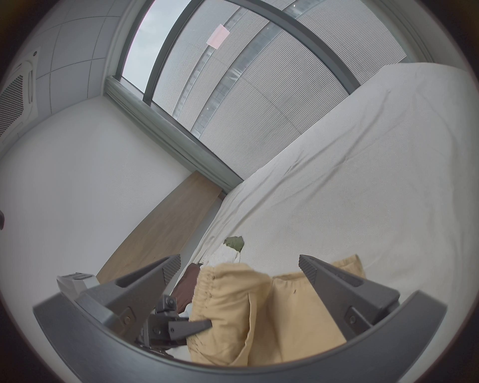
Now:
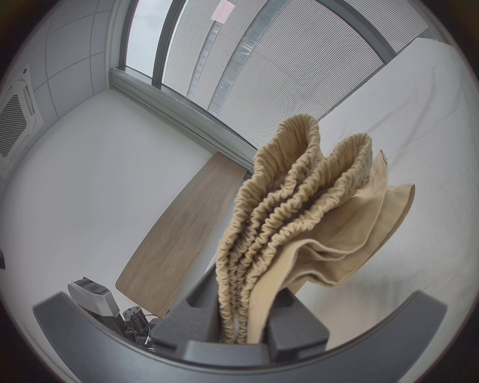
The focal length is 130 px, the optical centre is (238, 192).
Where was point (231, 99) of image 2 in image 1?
[212, 124]
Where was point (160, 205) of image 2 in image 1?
[137, 215]
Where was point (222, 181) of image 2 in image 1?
[198, 198]
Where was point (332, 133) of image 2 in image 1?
[292, 158]
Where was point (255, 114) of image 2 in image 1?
[232, 139]
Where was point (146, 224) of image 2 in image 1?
[123, 231]
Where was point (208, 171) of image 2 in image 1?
[185, 187]
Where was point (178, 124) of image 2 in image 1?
[162, 141]
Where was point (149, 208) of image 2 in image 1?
[127, 216]
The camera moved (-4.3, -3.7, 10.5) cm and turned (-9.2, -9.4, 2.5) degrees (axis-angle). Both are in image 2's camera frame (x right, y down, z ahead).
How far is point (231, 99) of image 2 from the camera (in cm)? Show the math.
Match in image 1: (212, 124)
Lens distortion: too large to triangulate
Depth ≈ 102.1 cm
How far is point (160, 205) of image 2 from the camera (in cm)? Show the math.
Match in image 1: (137, 215)
Lens distortion: too large to triangulate
Depth ≈ 93.6 cm
